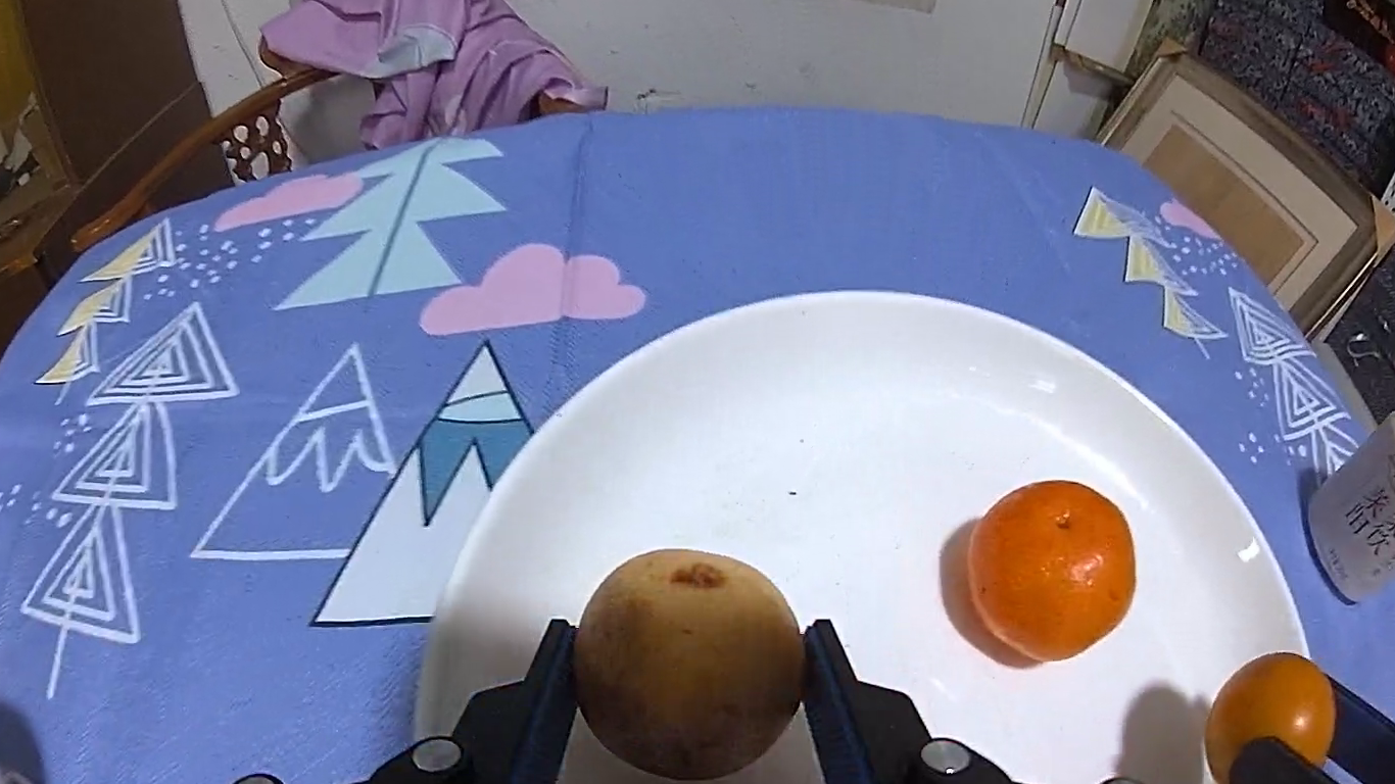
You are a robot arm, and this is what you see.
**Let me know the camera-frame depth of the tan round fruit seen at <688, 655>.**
3.9 in

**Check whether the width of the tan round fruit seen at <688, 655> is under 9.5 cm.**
yep

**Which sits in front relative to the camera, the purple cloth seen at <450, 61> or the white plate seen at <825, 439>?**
the white plate

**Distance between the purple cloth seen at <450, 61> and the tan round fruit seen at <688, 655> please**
32.3 in

